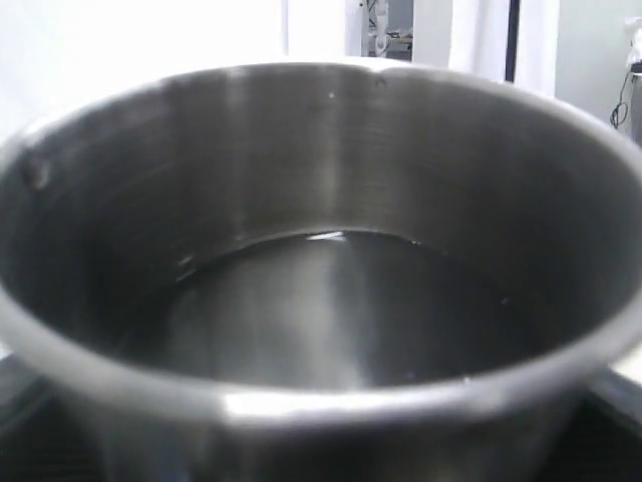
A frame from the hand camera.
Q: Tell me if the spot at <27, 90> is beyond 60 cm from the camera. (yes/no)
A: No
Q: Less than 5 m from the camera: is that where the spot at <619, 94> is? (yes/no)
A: Yes
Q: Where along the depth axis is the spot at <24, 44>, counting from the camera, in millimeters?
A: About 379 mm
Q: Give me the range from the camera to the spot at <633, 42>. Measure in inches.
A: About 76.2 in
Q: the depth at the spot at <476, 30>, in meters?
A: About 0.953 m
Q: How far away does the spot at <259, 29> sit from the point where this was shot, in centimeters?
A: About 65.8 cm
